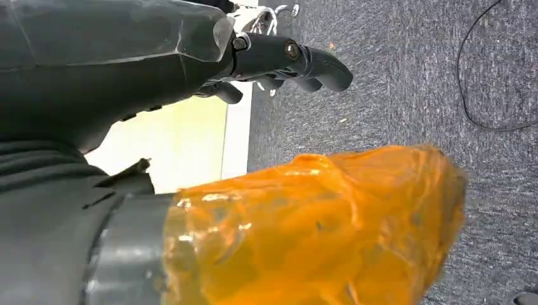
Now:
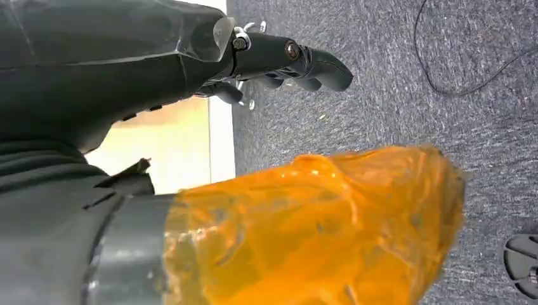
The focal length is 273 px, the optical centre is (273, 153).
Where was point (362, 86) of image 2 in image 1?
[391, 97]
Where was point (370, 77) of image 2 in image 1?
[401, 89]
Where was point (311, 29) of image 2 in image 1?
[346, 23]
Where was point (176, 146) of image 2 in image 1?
[192, 123]
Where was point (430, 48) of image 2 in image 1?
[473, 72]
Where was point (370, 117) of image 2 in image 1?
[393, 132]
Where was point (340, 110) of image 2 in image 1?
[363, 117]
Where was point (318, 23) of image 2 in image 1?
[354, 18]
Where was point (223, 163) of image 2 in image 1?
[236, 145]
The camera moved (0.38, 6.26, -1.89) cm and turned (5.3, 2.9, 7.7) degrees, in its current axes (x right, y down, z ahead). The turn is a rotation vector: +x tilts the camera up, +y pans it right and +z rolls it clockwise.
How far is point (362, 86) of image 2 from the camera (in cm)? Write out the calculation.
In image 1: (391, 97)
Lens distortion: small
Without the rotation = (391, 97) rotated by (-5.3, -2.9, -7.7) degrees = (367, 110)
Parallax in y = 110 - 86 = 24 px
Pixels from centre = 110 - 153 = -43 px
Depth = (focal length × move down - pixels from centre × move ahead) / parallax = (273 × 6.26 - (-43) × (-1.89)) / 24 = (1708.98 - 81.27) / 24 = 1627.71 / 24 = 67.8 cm
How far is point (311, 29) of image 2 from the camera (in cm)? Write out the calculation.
In image 1: (346, 23)
Lens distortion: small
Without the rotation = (346, 23) rotated by (-5.3, -2.9, -7.7) degrees = (313, 47)
Parallax in y = 47 - 29 = 18 px
Pixels from centre = 47 - 153 = -106 px
Depth = (focal length × move down - pixels from centre × move ahead) / parallax = (273 × 6.26 - (-106) × (-1.89)) / 18 = (1708.98 - 200.34) / 18 = 1508.64 / 18 = 83.8 cm
